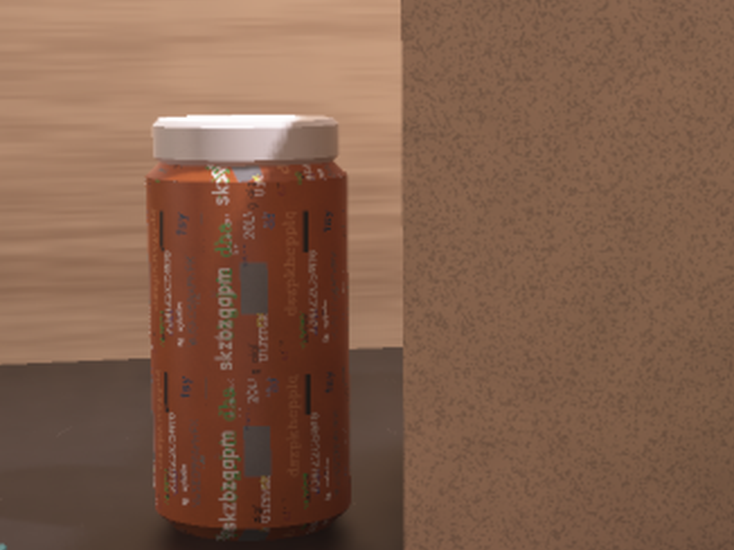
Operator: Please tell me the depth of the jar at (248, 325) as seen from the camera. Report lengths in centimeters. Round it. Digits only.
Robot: 64
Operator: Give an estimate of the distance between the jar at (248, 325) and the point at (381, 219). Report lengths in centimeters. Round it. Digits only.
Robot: 44
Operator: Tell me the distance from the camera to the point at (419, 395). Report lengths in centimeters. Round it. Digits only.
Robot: 52
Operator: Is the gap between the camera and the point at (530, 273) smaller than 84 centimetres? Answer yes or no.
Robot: yes
